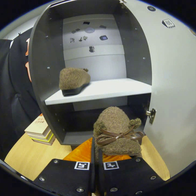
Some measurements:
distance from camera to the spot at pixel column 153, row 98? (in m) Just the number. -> 0.231
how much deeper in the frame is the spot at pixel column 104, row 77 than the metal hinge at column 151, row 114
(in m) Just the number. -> 0.244
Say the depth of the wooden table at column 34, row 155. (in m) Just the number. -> 0.269
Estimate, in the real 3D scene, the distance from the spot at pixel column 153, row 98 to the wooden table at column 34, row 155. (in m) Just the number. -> 0.589
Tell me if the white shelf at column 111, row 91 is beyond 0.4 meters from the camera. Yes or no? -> no
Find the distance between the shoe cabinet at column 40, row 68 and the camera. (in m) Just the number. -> 0.217
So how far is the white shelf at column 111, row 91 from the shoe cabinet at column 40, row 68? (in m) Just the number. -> 0.229
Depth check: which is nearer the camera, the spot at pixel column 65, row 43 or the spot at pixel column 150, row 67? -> spot at pixel column 150, row 67
